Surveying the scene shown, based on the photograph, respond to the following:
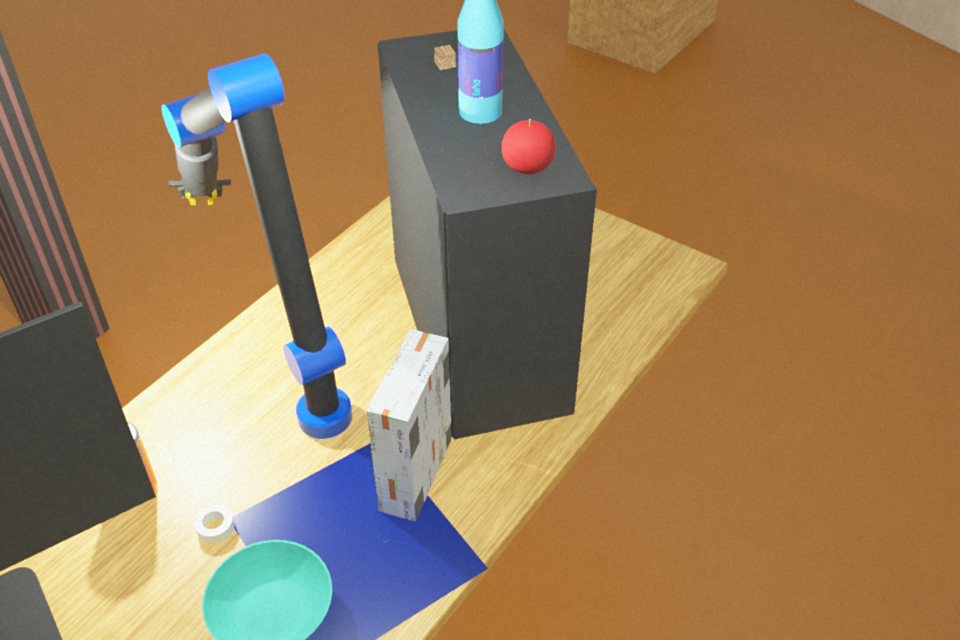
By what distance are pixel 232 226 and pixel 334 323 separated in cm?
129.0

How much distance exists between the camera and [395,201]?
1706 millimetres

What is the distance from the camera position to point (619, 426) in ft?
7.887

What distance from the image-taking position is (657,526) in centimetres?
220.6

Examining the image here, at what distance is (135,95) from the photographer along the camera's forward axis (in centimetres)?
342.4

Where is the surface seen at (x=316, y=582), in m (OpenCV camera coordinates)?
(-0.223, 0.357, 1.381)

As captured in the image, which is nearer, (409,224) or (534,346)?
(534,346)

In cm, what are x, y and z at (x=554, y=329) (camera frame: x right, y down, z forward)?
(10.7, 1.4, 146.3)

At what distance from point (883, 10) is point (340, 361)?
312.9 cm

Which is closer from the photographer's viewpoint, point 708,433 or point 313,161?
point 708,433

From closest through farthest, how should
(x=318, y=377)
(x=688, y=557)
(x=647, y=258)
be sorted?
(x=318, y=377) < (x=647, y=258) < (x=688, y=557)

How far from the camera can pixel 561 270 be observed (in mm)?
1384

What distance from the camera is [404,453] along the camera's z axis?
4.468ft

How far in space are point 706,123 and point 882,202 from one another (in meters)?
0.616

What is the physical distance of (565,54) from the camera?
3.612 m

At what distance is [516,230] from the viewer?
4.304ft

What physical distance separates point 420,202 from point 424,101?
0.146m
